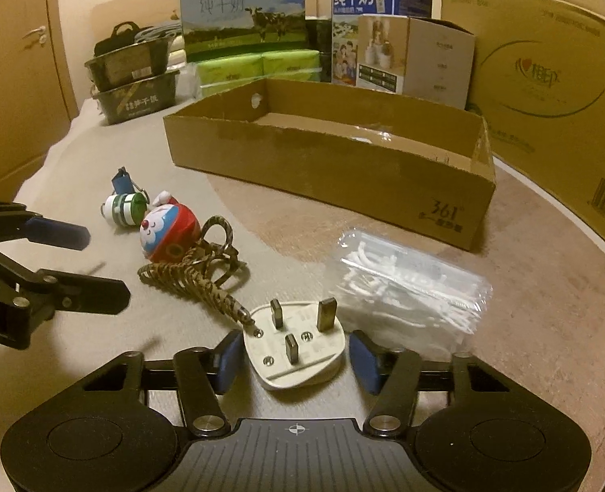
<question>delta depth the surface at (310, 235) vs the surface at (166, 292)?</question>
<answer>4.2 cm</answer>
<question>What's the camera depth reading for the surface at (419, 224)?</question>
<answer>23.1 cm</answer>
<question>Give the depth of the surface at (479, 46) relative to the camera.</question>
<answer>32.1 cm</answer>
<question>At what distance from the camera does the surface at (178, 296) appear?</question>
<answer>19.1 cm</answer>
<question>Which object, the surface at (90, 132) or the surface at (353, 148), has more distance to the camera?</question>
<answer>The surface at (90, 132)</answer>
